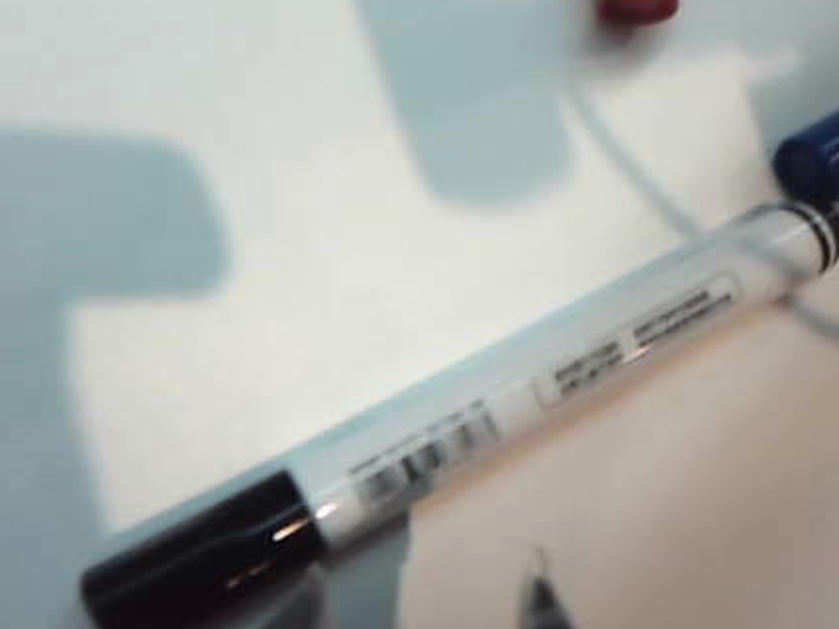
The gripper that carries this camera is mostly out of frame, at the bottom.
(1) How far is the black marker near x=457, y=422 from where the fingertips are (centimeters)? Return JSON.
Solution: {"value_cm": 4.7}
